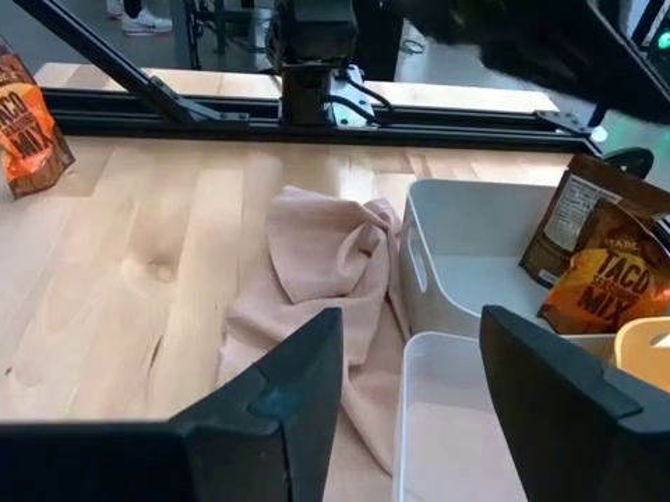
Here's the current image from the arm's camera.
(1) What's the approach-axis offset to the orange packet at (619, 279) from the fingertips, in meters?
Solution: Looks like 0.194 meters.
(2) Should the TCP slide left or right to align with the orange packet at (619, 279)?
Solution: That's right.
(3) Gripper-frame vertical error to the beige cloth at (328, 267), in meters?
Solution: Go 0.085 meters down.
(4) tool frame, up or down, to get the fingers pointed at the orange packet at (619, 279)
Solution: You'd move down.
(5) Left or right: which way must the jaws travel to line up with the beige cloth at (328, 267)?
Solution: Going by the photo, left.
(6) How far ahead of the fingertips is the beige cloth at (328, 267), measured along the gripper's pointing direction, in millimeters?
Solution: Estimated 241 millimeters.
